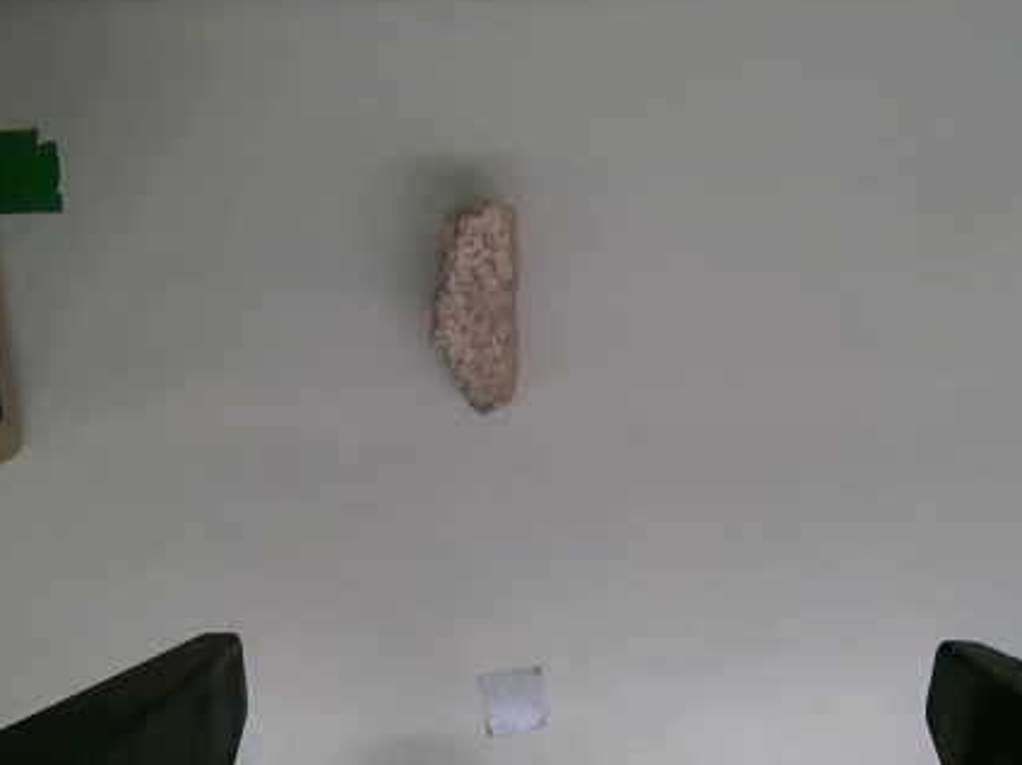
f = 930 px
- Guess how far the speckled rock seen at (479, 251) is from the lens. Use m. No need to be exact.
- about 0.29 m
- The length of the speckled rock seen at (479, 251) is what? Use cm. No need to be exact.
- about 7 cm
